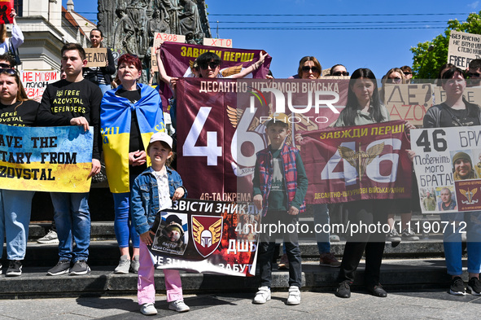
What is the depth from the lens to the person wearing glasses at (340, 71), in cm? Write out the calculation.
Edges: (329, 72), (349, 73)
Actual size parallel to the image plane ≈ 30.0 cm
Size in the image = √((349 − 329)² + (73 − 72)²) = 20 px
Focal length ≈ 500 px
Distance from the camera = focal length × actual size / size in the image = 500 × 30.0 / 20 = 750.0 cm
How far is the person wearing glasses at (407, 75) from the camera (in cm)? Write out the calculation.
Edges: (404, 65), (410, 83)
Actual size parallel to the image plane ≈ 33.7 cm
Size in the image = √((410 − 404)² + (83 − 65)²) = 19 px
Distance from the camera = focal length × actual size / size in the image = 500 × 33.7 / 19 = 886.8 cm
